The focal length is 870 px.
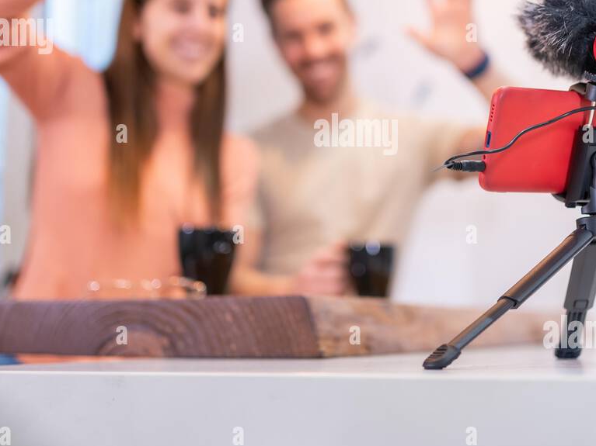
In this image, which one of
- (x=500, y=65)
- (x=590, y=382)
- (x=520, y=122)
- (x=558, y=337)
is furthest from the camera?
(x=500, y=65)

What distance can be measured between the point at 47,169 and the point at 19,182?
1.87 feet

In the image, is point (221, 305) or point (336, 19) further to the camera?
point (336, 19)

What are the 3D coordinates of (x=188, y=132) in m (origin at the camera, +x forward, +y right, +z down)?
(2.21, -0.28, -0.23)

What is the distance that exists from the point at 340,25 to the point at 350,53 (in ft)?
0.24

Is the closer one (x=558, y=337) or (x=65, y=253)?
(x=558, y=337)

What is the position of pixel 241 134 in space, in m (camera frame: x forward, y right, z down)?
(2.22, -0.14, -0.23)

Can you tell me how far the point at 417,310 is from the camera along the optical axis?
1097 millimetres

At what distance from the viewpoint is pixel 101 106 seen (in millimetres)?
2168

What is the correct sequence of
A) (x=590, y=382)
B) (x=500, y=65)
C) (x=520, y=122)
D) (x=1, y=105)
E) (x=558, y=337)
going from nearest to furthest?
(x=590, y=382) → (x=520, y=122) → (x=558, y=337) → (x=500, y=65) → (x=1, y=105)

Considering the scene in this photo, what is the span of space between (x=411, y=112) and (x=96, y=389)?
144cm

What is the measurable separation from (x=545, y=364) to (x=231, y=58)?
1.63m

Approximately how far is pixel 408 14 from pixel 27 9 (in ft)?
2.81

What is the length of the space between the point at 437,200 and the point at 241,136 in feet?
1.78

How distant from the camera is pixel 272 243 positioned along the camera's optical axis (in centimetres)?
211

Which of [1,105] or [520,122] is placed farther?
[1,105]

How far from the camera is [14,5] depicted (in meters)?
1.69

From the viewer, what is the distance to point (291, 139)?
2.14 m

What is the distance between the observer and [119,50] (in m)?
2.18

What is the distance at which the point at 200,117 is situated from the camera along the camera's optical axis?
7.23 ft

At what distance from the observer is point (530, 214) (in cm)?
186

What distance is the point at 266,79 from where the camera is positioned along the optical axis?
7.24ft

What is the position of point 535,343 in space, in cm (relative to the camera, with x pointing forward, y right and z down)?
(144, 40, 20)
